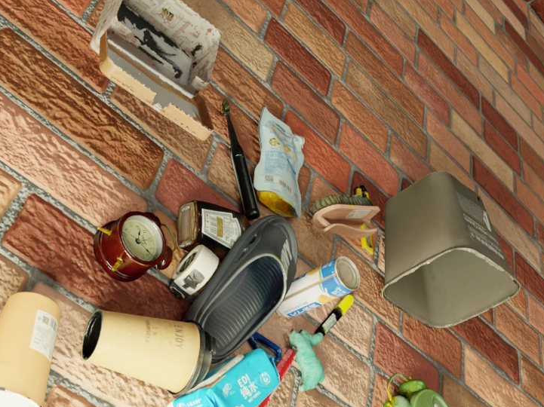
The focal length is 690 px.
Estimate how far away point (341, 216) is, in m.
1.186
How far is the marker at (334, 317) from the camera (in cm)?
113.2
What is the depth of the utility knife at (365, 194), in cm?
130.8
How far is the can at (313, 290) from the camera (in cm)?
102.7
